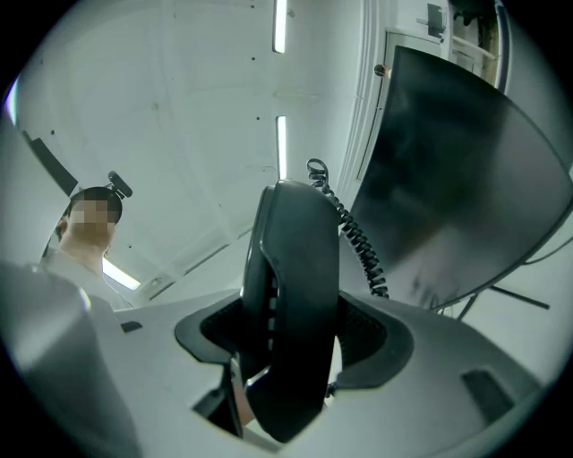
(1) camera to pixel 249,165 distance pls
(Unit: meters)
Solution: Looking through the camera, pixel 249,165 is about 2.59 meters away.
(2) camera to pixel 303,156 distance pls
(Unit: meters)
Solution: Looking through the camera, pixel 303,156 is about 3.56 meters away.
(3) camera to pixel 267,173 distance pls
(Unit: meters)
Solution: Looking through the camera, pixel 267,173 is about 3.08 meters away.
(4) camera to pixel 249,213 distance pls
(Unit: meters)
Solution: Looking through the camera, pixel 249,213 is about 3.34 meters away.
(5) camera to pixel 183,130 distance pls
(Unit: meters)
Solution: Looking through the camera, pixel 183,130 is about 1.34 meters away.
